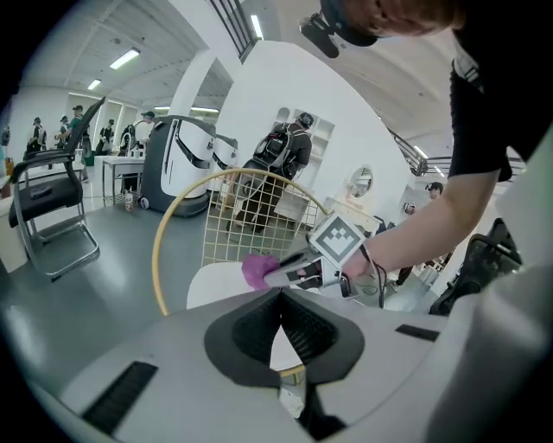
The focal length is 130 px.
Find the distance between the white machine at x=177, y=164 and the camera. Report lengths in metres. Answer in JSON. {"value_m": 1.06}
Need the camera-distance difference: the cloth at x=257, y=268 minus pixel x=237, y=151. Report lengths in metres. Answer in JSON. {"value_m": -1.74}
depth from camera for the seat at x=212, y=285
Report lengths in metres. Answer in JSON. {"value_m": 0.27}
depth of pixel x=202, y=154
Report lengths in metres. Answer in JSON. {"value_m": 1.20}
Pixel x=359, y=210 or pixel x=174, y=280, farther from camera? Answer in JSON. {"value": "pixel x=359, y=210"}
